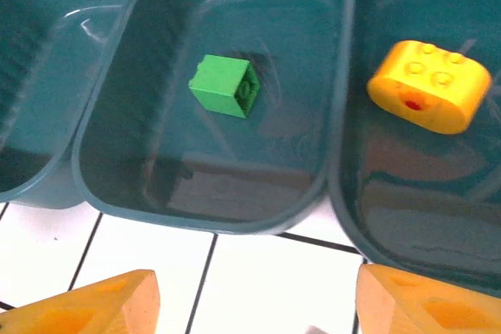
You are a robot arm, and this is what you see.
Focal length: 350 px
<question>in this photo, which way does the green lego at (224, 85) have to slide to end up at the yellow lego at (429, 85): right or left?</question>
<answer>right</answer>
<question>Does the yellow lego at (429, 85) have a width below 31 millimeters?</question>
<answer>nope</answer>
